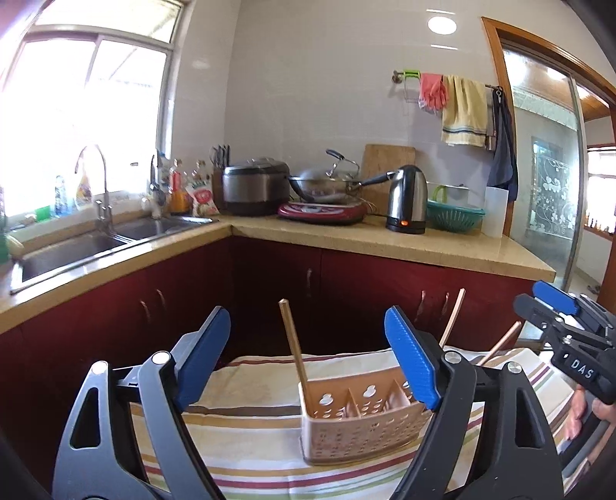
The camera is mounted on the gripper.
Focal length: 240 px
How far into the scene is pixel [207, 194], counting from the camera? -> 100.0 cm
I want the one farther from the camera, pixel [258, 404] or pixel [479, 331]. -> Pixel [479, 331]
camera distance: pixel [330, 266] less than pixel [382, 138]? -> Yes
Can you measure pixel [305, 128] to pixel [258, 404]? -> 127.1 cm
